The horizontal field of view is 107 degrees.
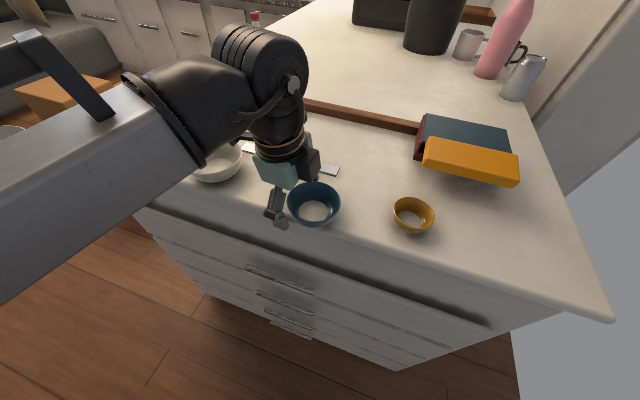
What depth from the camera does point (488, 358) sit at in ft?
3.621

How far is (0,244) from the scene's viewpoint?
133 millimetres

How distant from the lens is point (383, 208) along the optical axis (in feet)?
1.411

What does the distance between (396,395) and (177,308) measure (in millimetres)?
1085

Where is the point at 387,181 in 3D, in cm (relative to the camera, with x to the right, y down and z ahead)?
(13.5, -3.7, 47.6)

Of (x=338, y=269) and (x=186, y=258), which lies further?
(x=186, y=258)

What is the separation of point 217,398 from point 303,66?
1.264m

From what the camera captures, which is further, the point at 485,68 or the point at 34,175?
the point at 485,68

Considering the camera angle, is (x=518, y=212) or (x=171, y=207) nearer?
(x=518, y=212)

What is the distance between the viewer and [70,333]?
109.9 cm

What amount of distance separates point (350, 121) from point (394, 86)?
265 mm

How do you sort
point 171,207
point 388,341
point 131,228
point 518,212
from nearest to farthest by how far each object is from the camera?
1. point 518,212
2. point 171,207
3. point 388,341
4. point 131,228

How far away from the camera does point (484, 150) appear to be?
1.450 feet

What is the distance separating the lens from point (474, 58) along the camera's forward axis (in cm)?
95.1

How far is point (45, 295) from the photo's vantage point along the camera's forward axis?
120.1 cm

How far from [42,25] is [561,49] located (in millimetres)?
4068

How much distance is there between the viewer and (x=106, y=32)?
2570 millimetres

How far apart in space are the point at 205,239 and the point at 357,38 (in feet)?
3.399

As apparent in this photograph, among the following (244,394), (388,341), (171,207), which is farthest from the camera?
(244,394)

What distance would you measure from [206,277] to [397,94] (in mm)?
903

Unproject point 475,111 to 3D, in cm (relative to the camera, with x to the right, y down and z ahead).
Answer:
(43.9, -25.0, 67.4)

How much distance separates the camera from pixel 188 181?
0.454 metres

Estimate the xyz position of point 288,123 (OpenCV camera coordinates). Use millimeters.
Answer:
(-34, -82, 255)
